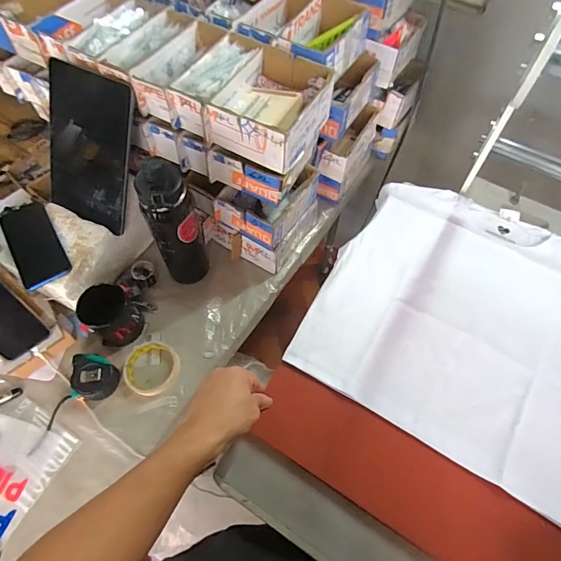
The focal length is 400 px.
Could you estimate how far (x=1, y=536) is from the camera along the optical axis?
0.599m

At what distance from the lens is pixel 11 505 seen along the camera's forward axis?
620 mm

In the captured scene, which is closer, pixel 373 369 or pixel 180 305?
pixel 373 369

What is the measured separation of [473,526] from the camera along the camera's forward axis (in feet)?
1.590

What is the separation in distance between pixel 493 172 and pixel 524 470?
2.681ft

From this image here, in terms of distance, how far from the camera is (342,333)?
23.47 inches

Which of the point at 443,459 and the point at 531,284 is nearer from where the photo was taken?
the point at 443,459

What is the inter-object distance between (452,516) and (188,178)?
0.652 m

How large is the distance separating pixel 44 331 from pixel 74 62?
45.2 cm

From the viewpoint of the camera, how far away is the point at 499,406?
54.9 centimetres

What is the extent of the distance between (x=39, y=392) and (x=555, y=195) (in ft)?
4.031

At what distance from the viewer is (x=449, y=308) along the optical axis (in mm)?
622

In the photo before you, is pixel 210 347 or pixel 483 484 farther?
pixel 210 347

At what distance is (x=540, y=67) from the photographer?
16.00 inches

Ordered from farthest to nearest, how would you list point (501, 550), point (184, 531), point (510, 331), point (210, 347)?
point (184, 531), point (210, 347), point (510, 331), point (501, 550)

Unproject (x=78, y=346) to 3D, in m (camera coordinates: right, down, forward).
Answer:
(-0.381, 0.123, 0.750)

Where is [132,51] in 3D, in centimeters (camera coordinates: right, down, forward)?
(-24.0, -37.2, 64.6)

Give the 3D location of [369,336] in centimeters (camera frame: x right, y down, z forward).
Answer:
(13.2, 8.3, 59.3)

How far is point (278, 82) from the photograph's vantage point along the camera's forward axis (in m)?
0.667

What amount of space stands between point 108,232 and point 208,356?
0.290 metres

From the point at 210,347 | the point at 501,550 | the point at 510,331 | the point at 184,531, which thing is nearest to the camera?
the point at 501,550

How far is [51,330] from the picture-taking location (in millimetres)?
707

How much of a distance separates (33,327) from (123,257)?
0.203 meters
